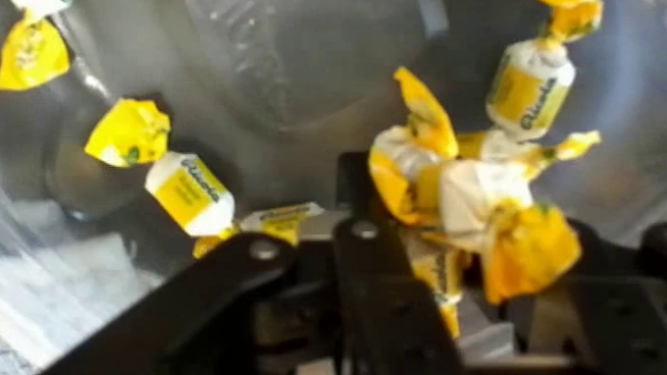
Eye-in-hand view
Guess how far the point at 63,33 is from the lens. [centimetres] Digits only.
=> 18.1
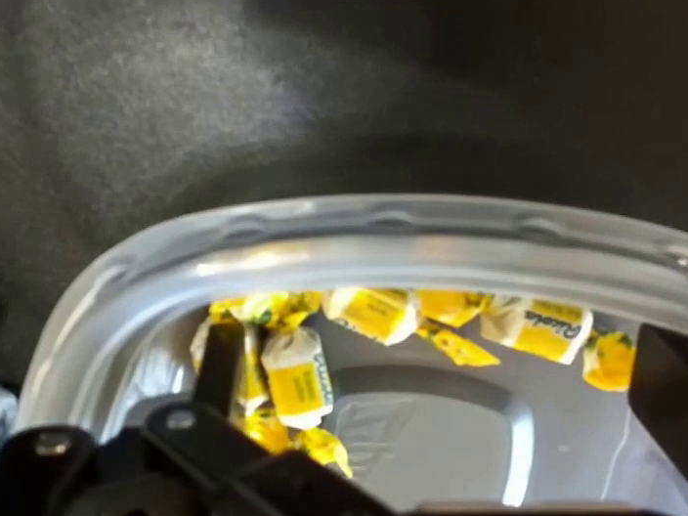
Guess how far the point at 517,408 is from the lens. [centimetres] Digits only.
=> 18.6
